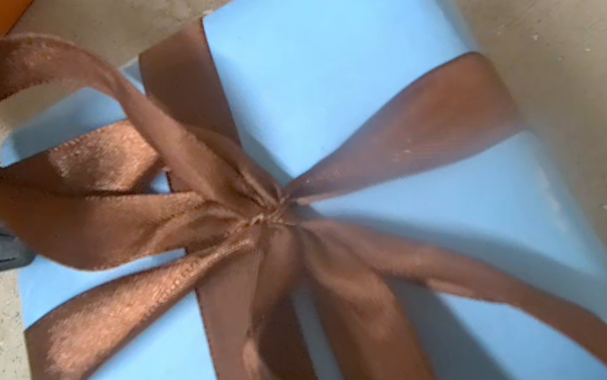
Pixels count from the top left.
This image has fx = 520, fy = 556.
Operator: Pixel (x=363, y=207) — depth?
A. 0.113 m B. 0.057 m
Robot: A
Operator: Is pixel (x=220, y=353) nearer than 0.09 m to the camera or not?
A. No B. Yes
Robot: A
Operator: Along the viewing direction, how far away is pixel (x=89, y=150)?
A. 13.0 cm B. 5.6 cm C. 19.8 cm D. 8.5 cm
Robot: A
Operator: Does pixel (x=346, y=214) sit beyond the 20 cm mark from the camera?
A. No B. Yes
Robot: A
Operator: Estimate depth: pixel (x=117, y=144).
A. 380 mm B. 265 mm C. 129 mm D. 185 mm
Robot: C
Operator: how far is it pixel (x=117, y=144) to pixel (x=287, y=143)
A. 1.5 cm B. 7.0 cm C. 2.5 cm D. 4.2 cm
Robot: D
